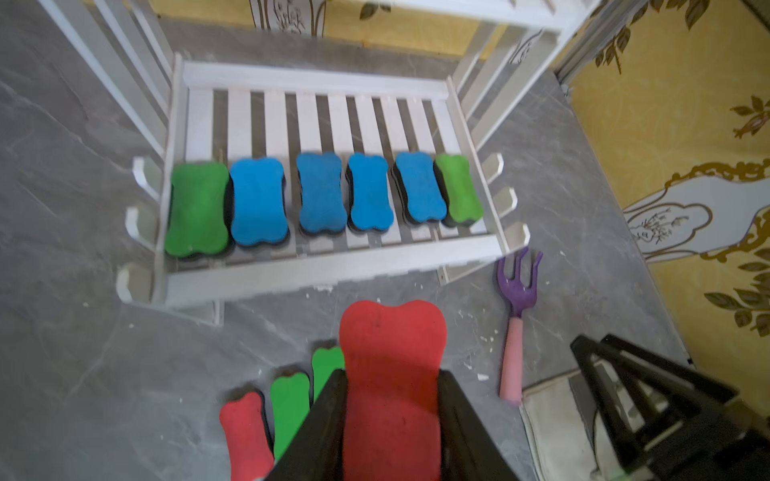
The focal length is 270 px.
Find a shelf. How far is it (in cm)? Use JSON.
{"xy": [333, 266], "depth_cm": 21.5}
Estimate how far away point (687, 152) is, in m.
0.500
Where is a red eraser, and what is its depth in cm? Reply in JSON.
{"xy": [391, 332], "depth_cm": 9.3}
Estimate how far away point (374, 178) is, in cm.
24.3
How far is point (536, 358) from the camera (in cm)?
38.5
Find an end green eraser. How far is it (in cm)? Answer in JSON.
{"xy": [458, 187], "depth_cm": 26.1}
